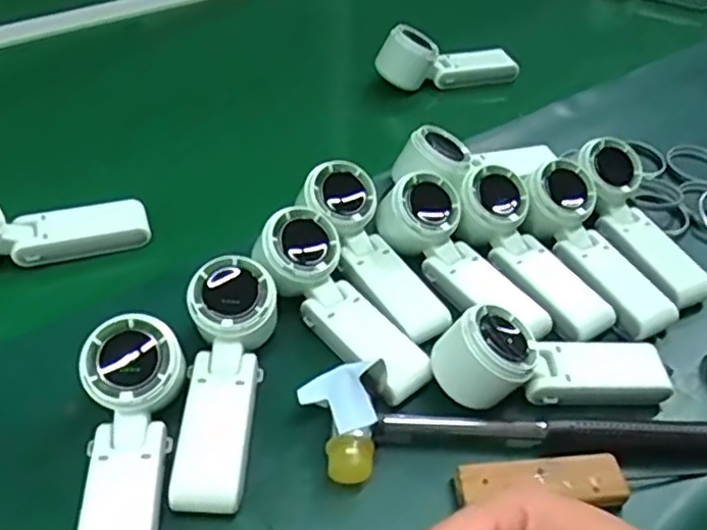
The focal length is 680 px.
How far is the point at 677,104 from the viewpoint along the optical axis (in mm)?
748

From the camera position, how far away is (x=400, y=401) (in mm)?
453

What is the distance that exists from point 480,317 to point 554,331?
0.295 ft

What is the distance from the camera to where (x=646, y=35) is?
3.248 ft

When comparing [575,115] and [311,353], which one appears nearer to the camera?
[311,353]

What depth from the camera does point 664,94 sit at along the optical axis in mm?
753

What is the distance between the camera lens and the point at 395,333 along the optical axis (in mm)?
480

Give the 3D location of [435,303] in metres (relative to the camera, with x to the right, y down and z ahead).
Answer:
(0.061, 0.029, 0.510)

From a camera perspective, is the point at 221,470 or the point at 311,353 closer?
the point at 221,470

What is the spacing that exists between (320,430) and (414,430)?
6.1 cm

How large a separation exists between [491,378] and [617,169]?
0.857ft

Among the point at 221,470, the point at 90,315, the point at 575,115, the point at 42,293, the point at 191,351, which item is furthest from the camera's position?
the point at 575,115

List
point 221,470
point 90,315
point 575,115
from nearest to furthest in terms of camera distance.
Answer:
point 221,470
point 90,315
point 575,115

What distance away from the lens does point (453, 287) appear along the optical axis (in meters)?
0.519

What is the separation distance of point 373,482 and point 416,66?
45.6 cm

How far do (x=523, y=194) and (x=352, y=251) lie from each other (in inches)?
5.78

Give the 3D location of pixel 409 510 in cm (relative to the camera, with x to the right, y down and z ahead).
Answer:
(3.5, 15.4, 42.7)

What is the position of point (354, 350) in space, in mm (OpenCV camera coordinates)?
(1, 59, 473)

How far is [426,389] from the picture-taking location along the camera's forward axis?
0.462 m

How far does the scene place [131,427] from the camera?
413mm

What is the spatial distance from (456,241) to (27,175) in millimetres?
1140

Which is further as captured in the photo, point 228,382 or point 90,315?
point 90,315

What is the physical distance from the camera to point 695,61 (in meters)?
0.761
